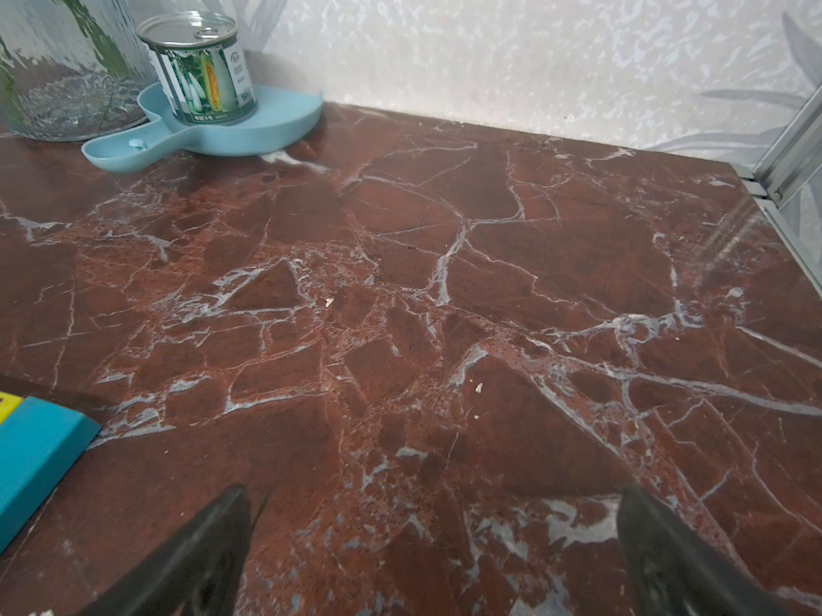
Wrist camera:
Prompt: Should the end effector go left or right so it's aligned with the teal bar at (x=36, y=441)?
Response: left

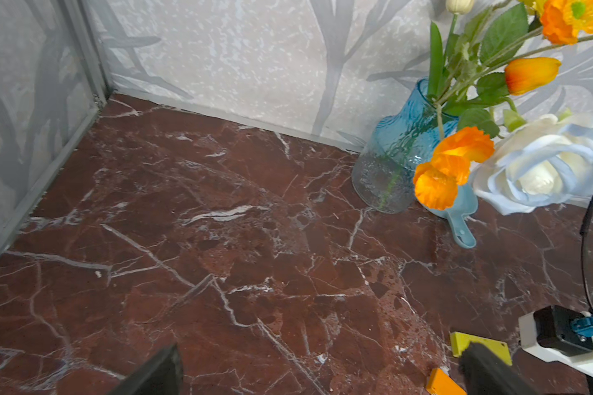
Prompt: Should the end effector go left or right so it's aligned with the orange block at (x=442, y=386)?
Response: right

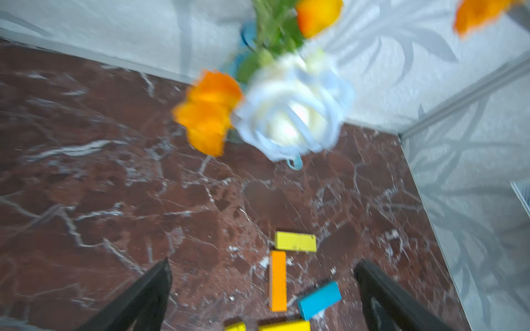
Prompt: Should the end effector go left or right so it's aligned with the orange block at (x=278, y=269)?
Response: right

